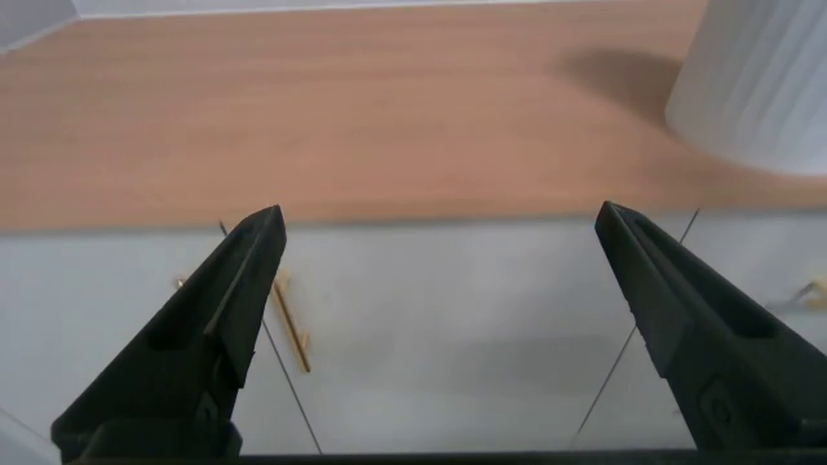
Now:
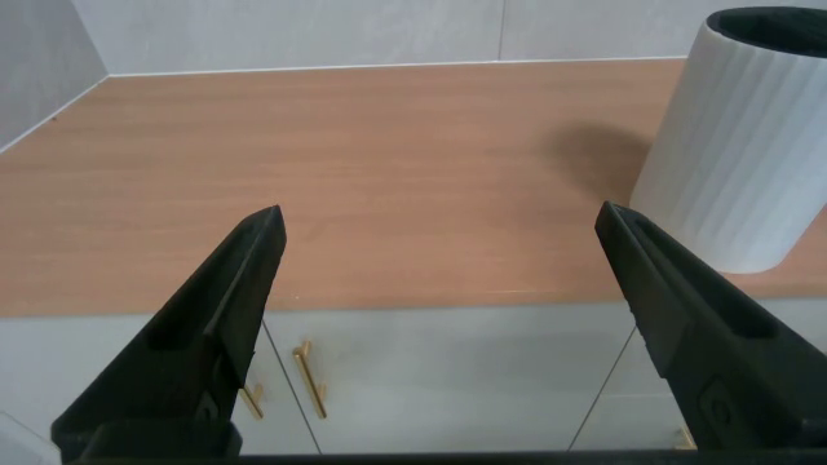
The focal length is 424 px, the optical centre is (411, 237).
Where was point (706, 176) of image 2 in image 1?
[776, 37]
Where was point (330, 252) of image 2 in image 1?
[310, 163]
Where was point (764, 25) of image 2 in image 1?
out of view
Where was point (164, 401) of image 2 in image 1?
on the gripper
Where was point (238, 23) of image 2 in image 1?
out of view
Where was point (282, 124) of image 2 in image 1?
[264, 53]
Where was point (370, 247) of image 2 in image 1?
[358, 157]
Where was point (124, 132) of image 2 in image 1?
[89, 63]
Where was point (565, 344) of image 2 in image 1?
[591, 274]
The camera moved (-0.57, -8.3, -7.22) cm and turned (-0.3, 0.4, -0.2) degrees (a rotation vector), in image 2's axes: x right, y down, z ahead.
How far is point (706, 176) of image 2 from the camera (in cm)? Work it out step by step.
Same point in image 1: (776, 37)
Lens distortion: small
With the camera's turn undone = (776, 37) rotated by (0.3, -0.4, 0.2) degrees = (772, 37)
Parallax in y = 37 - 176 = -139 px
Pixels from centre = 37 - 237 = -200 px
Depth = (focal length × move down - pixels from centre × move ahead) / parallax = (424 × (-8.3) - (-200) × (-7.22)) / (-139) = (-3519.2 - 1444) / (-139) = -4963.2 / (-139) = 35.7 cm
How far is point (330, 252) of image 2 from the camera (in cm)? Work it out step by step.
Same point in image 1: (310, 163)
Lens distortion: small
With the camera's turn undone = (310, 163) rotated by (0.3, -0.4, 0.2) degrees = (307, 160)
Parallax in y = 160 - 252 = -92 px
Pixels from centre = 160 - 237 = -77 px
Depth = (focal length × move down - pixels from centre × move ahead) / parallax = (424 × (-8.3) - (-77) × (-7.22)) / (-92) = (-3519.2 - 555.94) / (-92) = -4075.14 / (-92) = 44.3 cm
